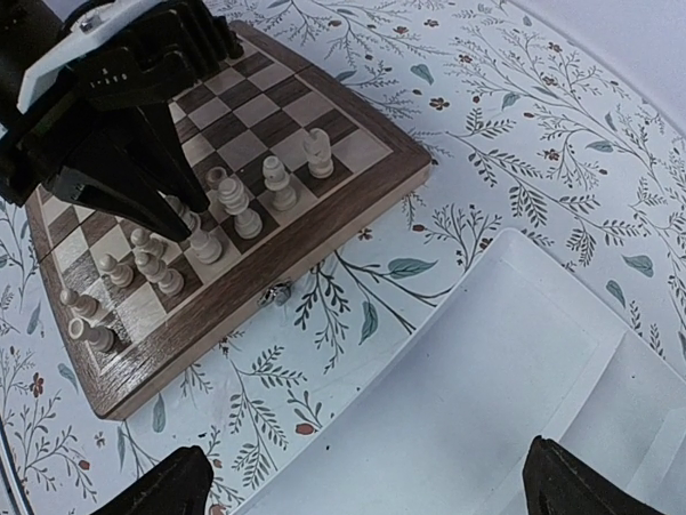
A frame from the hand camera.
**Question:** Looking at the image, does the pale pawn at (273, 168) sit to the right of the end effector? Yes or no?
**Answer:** No

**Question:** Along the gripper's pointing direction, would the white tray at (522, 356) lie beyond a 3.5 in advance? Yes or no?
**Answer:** Yes

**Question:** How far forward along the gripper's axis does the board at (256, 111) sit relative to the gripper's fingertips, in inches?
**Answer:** About 9.8 in

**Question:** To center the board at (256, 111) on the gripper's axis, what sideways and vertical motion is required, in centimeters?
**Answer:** Left: 8.3 cm / up: 8.1 cm

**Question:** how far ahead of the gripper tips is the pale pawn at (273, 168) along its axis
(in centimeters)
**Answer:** About 15.5 cm

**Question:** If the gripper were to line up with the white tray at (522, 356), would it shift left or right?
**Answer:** Right

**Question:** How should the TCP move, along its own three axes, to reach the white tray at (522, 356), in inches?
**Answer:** Right: 4.0 in / down: 2.3 in / forward: 4.8 in

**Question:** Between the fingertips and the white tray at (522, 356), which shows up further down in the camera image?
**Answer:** The fingertips

